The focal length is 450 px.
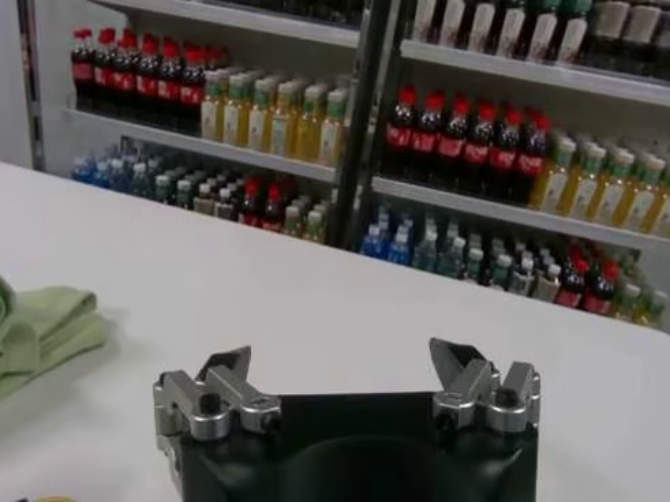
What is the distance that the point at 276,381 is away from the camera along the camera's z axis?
355 mm

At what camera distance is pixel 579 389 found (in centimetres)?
40.8

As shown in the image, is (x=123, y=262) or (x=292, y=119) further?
(x=292, y=119)

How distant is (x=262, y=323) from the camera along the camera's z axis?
0.419m

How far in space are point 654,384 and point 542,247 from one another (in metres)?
1.014

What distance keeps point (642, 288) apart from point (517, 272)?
1.104ft

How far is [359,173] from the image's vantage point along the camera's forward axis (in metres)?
1.195

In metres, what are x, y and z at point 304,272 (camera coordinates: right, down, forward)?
(-0.035, 0.025, 0.523)

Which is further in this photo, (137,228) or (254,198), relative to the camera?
(254,198)

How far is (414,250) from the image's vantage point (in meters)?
1.327

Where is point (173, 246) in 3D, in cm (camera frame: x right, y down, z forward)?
(-18.8, -0.5, 52.5)

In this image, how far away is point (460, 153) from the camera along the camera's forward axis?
1.223 m

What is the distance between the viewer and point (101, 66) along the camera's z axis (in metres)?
1.336

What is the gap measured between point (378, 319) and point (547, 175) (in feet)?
3.050

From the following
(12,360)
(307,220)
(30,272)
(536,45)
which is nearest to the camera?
(12,360)

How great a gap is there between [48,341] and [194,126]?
3.691 feet

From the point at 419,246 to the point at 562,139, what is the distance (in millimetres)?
465

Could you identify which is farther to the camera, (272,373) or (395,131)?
(395,131)

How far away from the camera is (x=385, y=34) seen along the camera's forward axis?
106.8 cm

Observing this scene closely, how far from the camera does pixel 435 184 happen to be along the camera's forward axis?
4.106ft

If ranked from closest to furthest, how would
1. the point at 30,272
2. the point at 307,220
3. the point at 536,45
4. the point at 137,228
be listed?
the point at 30,272 → the point at 137,228 → the point at 536,45 → the point at 307,220

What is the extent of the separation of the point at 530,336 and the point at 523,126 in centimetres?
88.0

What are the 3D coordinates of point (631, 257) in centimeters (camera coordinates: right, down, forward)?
(91.3, 1.9, 139.1)
